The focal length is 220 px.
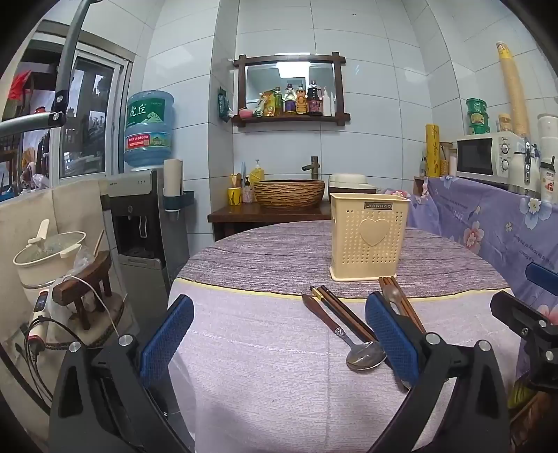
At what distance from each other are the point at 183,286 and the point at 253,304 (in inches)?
5.71

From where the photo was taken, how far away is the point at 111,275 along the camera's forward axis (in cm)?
85.2

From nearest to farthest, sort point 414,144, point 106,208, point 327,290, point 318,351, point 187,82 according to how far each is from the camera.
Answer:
point 318,351, point 327,290, point 106,208, point 187,82, point 414,144

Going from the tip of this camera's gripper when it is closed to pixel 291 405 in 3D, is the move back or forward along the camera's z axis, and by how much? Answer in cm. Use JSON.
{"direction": "forward", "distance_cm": 2.1}

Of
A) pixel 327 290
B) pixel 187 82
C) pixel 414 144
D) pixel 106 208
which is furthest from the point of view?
pixel 414 144

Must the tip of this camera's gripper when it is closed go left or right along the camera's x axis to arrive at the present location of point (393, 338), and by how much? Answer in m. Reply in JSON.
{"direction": "right", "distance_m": 0.047}

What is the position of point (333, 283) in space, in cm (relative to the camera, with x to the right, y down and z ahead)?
(9.8, 8.9, 37.3)

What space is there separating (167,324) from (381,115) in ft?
5.212

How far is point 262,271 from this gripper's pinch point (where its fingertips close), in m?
0.302

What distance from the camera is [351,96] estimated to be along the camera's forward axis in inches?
46.31

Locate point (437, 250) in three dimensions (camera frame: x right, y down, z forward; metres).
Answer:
(0.439, 0.047, 0.474)

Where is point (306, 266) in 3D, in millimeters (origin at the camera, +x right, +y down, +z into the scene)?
(56, 68, 447)

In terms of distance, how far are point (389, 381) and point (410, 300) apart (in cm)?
17.3

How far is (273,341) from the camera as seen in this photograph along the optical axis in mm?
240

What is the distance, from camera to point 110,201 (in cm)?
81.1

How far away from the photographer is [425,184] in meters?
1.078

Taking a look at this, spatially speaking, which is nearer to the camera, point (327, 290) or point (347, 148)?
point (327, 290)

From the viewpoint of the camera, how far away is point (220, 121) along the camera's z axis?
1104mm

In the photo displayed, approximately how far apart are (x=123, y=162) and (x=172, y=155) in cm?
30.3

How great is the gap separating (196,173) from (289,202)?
0.510m

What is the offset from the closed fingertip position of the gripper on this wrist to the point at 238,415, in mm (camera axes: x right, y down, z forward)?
(-37, 129, 7)

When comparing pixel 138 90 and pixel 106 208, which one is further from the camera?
pixel 138 90

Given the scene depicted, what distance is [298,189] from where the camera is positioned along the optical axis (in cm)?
98.5

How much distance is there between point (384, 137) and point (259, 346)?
148.0cm

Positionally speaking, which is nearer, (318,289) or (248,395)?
(248,395)

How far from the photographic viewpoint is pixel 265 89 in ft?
4.058

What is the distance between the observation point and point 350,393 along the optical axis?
0.157 metres
